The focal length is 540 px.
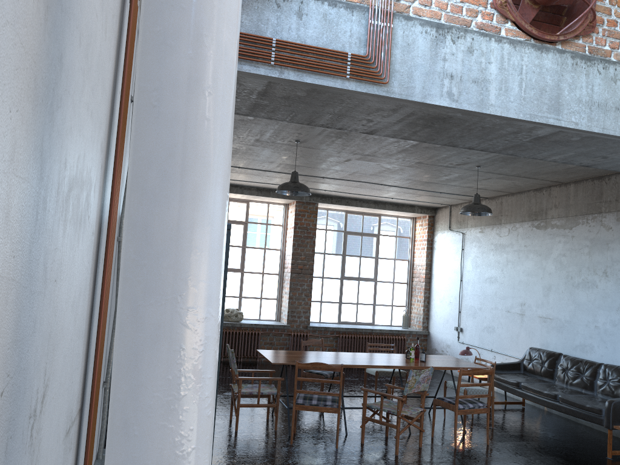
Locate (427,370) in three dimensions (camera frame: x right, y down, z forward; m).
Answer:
(1.43, 1.68, 6.51)

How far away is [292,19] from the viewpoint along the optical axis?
3.92 m

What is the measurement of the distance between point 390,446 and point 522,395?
2903 millimetres

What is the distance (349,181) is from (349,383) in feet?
12.8

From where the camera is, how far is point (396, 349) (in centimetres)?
1280

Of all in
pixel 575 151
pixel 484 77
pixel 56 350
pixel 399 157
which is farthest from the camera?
pixel 399 157

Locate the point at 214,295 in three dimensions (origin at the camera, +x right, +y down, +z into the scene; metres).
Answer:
(-0.14, 0.09, 0.77)

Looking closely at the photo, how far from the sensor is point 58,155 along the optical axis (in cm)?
97

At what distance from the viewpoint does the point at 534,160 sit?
7799 millimetres

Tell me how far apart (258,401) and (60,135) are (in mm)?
6323

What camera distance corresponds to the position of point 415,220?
1410 centimetres

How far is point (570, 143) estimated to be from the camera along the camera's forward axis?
504 centimetres

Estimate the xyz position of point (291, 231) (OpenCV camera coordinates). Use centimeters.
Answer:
(-44, -2, 1266)

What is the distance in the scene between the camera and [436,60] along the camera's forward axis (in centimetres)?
424

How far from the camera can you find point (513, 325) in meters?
10.2

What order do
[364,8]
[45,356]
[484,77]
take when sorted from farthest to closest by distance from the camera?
[484,77] → [364,8] → [45,356]

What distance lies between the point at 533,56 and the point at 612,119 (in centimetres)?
93

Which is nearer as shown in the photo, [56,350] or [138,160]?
[138,160]

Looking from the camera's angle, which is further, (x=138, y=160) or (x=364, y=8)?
(x=364, y=8)

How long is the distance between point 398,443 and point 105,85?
18.8 feet

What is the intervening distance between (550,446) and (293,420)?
11.3ft

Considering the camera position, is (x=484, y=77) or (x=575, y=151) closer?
(x=484, y=77)

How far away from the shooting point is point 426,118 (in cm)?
459
